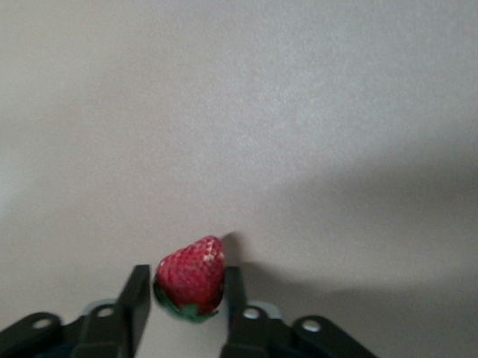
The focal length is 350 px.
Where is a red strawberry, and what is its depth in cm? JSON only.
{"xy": [189, 275], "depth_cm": 14.2}
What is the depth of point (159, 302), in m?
0.146
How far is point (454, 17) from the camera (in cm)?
12.6
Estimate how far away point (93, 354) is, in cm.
9.0
